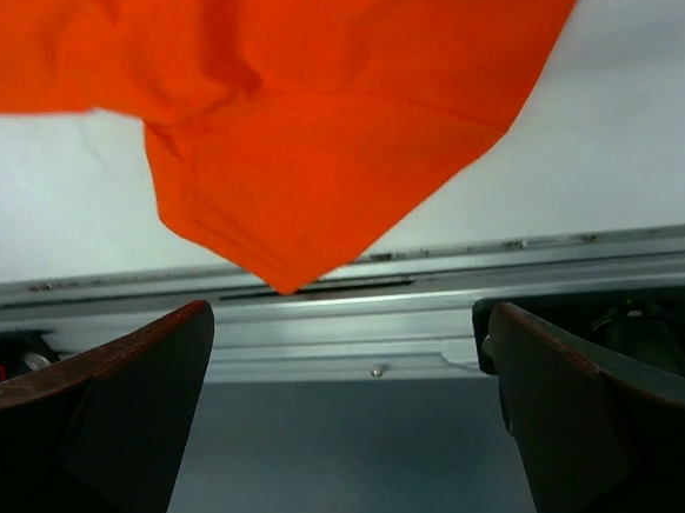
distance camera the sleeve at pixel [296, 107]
10.0 in
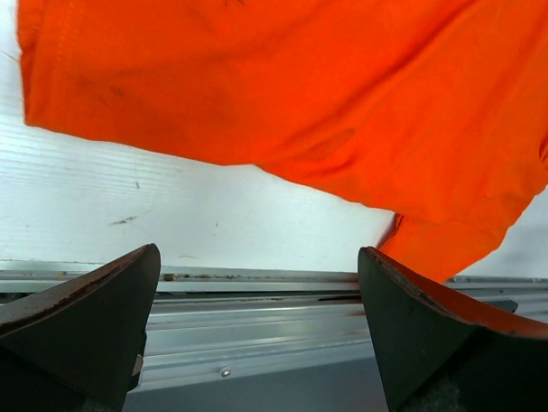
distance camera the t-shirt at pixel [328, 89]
11.2 in
